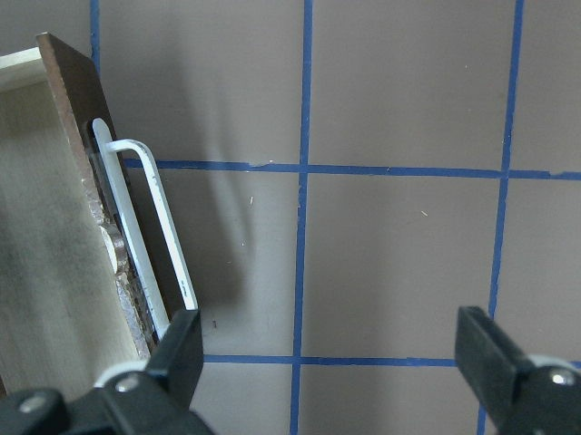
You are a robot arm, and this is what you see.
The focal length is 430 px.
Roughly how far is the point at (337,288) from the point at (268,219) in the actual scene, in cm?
11.7
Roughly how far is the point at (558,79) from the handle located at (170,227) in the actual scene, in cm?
45.7
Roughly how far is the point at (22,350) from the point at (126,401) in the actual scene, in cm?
36.9
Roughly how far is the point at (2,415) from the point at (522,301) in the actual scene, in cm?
54.7
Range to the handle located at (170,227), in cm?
34.0
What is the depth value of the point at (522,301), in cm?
51.7
